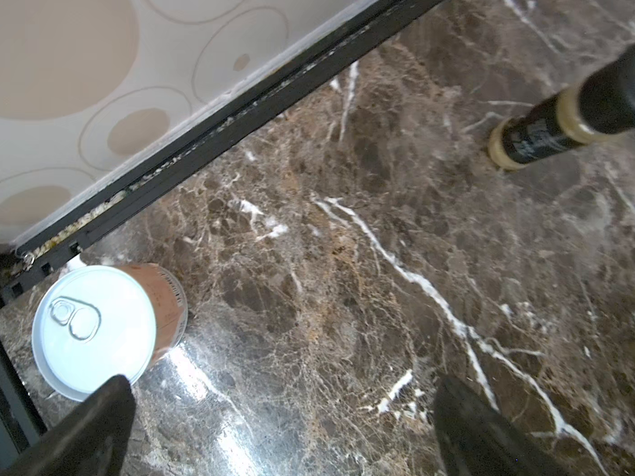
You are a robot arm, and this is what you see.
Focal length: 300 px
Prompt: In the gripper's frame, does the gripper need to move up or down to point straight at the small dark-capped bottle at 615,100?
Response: up

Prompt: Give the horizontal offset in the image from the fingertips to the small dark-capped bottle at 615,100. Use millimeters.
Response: 176 mm right

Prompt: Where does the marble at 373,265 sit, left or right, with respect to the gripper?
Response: right

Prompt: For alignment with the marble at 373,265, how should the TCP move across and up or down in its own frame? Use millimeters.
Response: 78 mm right, then 52 mm down

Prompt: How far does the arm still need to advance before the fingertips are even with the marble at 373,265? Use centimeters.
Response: 14.5 cm

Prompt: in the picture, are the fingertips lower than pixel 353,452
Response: no

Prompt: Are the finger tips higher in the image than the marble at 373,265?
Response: no

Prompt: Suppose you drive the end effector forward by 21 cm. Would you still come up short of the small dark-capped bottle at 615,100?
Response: no

